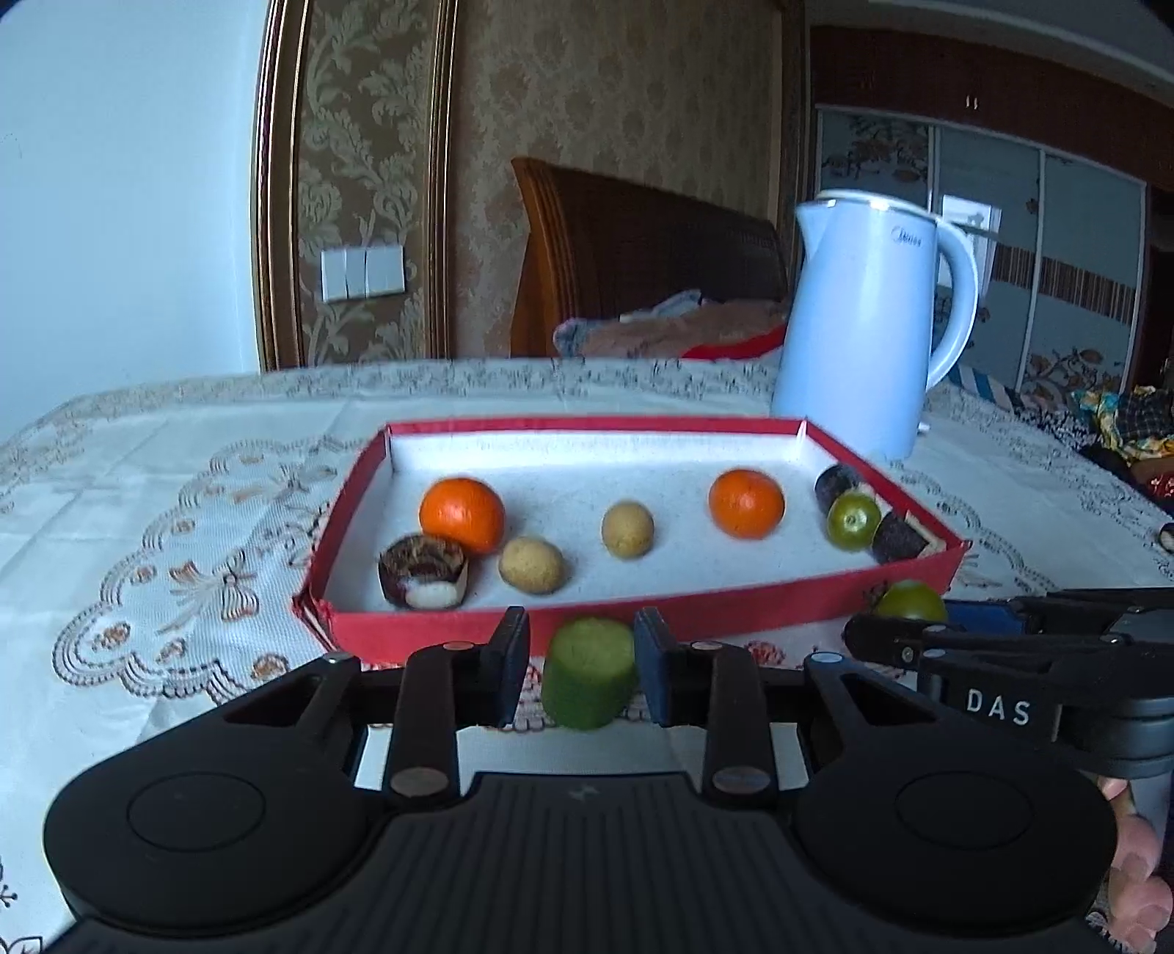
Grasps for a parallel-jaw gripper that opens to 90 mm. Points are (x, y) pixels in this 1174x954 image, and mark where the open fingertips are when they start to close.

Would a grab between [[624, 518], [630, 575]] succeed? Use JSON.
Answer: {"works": true}

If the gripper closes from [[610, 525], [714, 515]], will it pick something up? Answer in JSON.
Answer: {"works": false, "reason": "slips"}

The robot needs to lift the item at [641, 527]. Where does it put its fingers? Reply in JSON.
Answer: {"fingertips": [[565, 547], [681, 536]]}

